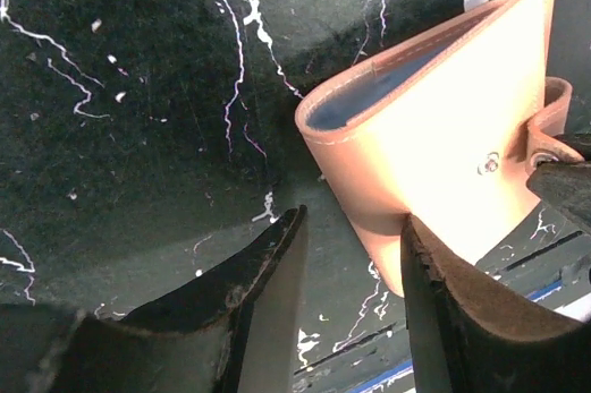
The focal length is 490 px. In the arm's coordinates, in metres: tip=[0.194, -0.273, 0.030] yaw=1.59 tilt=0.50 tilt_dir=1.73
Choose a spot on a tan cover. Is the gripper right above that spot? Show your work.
Tan cover: pixel (415, 133)
Where the gripper would land: (350, 215)
Gap right in the picture ≈ 0.016 m
Gap up in the picture ≈ 0.034 m
Picture right, in the arm's axes = (cos(yaw), sin(yaw)) = (cos(1.59), sin(1.59)) = (-0.019, 1.000)
Picture up, in the arm's axes = (-sin(yaw), cos(yaw)) = (-1.000, -0.019)
Move = gap right × picture right + gap up × picture up = 0.016 × (-0.019, 1.000) + 0.034 × (-1.000, -0.019) = (-0.034, 0.015) m
Target = tip + move = (0.194, -0.273) + (-0.034, 0.015) = (0.160, -0.258) m
Length of the move = √((-0.034)² + 0.015²) = 0.037 m
Lined up (within 0.02 m)? 0.037 ≥ 0.02, so no
